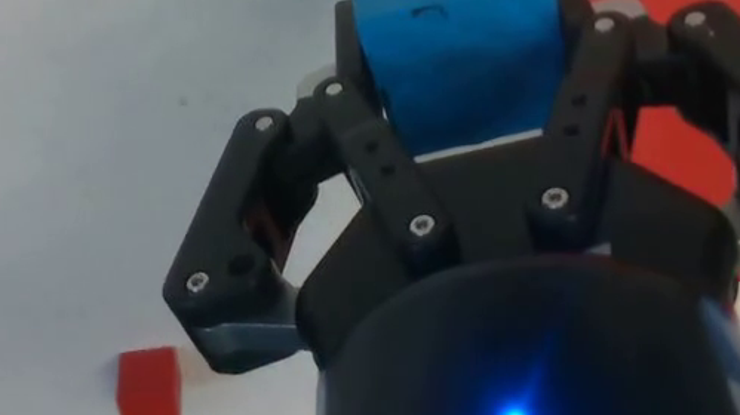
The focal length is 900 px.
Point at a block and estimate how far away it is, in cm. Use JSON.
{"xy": [147, 378], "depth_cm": 47.2}
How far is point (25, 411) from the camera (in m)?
0.500
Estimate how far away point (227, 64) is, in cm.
38.0
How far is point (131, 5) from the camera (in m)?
0.359
